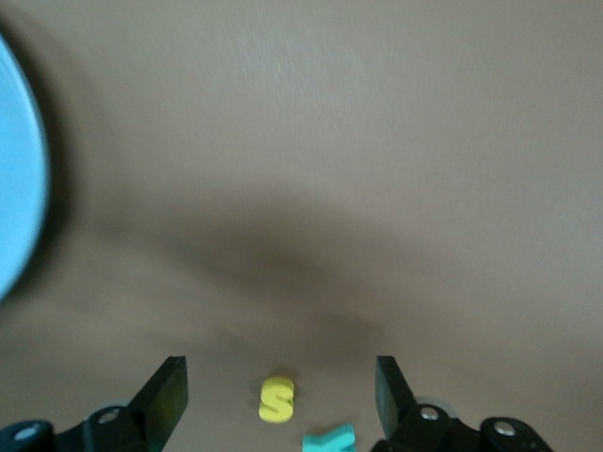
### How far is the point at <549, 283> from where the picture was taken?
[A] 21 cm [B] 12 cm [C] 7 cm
[A] 21 cm

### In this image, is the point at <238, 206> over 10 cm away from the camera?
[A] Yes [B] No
[A] Yes

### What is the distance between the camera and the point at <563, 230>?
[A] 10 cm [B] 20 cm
[B] 20 cm

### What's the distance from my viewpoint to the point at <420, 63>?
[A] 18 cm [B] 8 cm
[A] 18 cm

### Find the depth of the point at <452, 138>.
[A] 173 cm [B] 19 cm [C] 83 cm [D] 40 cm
[B] 19 cm

